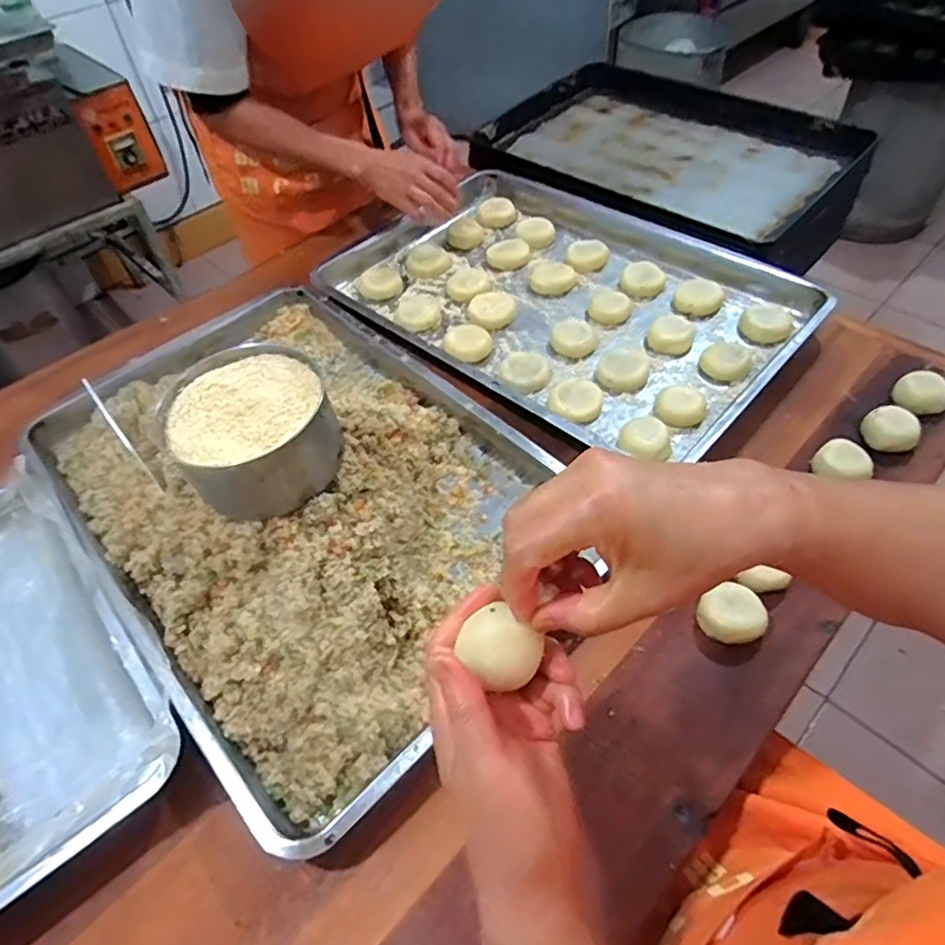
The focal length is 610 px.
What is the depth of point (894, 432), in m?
0.635
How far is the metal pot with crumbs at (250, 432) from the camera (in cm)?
53.0
